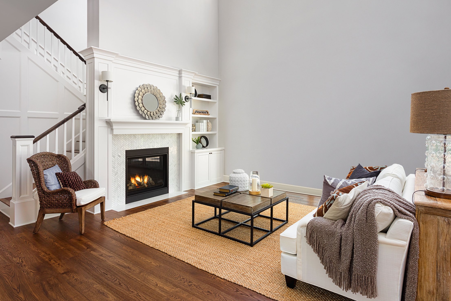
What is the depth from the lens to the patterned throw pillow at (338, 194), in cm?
201.6
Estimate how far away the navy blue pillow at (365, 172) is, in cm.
295.1
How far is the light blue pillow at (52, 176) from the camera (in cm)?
315.4
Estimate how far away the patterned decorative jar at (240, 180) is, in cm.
348.0
